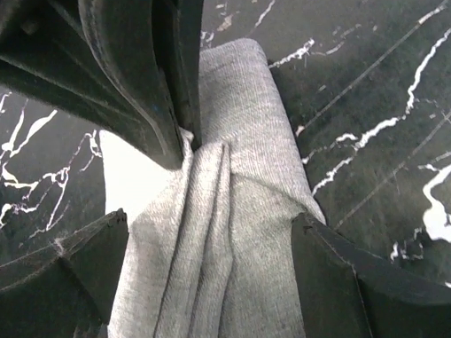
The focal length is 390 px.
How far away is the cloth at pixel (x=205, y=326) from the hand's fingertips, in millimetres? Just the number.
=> 42
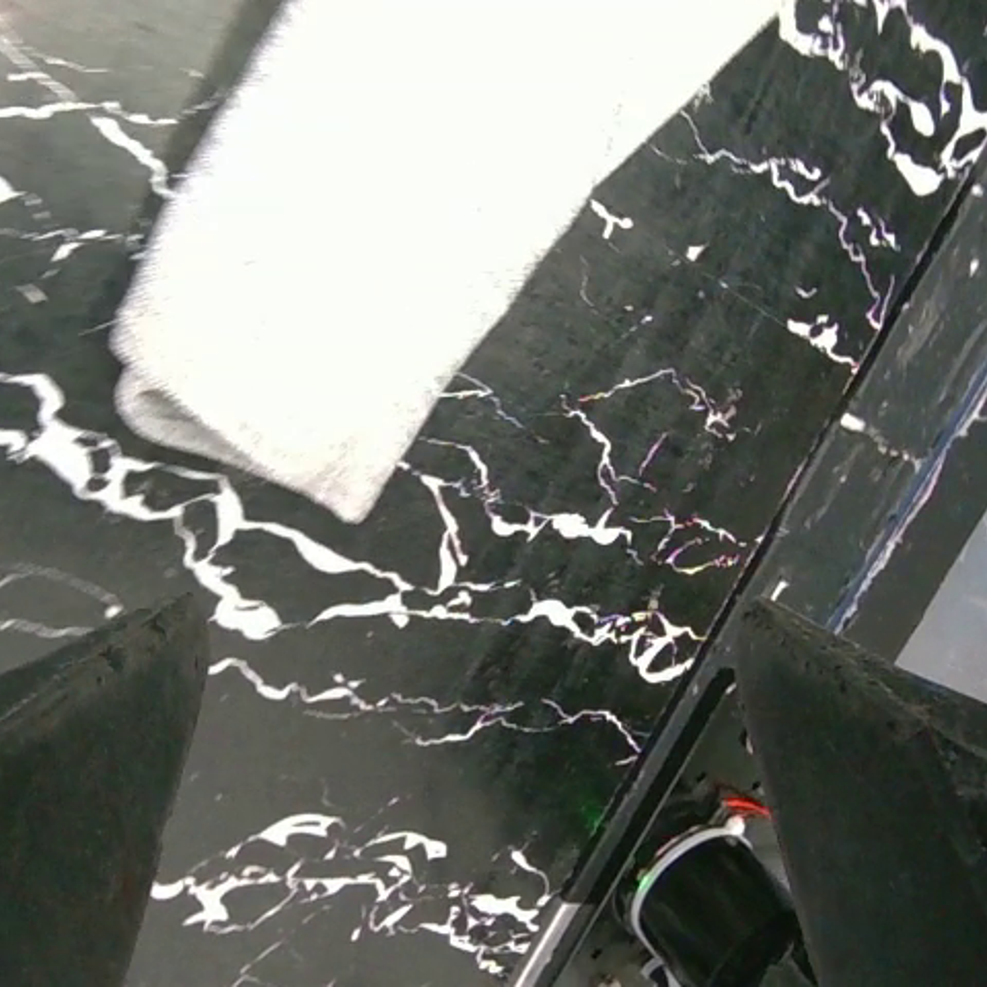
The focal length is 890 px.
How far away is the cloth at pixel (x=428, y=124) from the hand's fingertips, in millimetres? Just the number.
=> 135
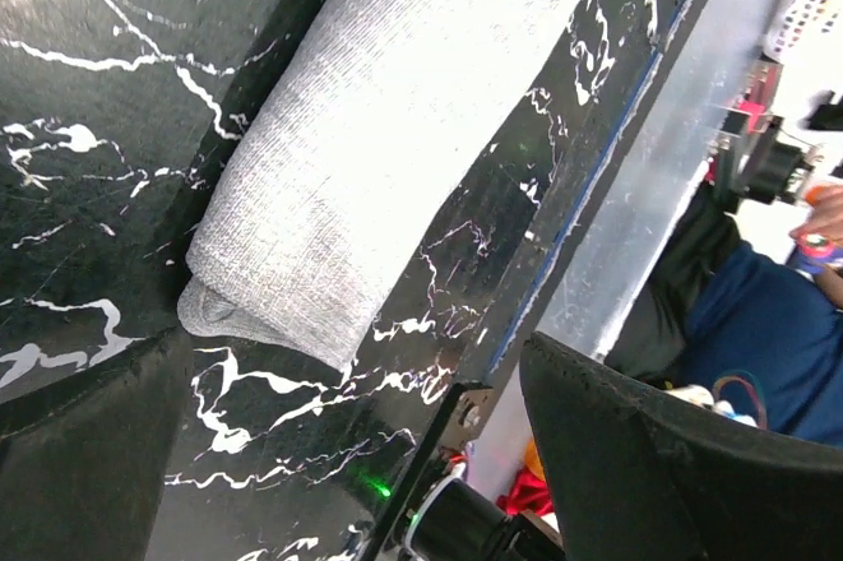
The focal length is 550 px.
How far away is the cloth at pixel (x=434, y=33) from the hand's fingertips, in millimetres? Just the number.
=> 84
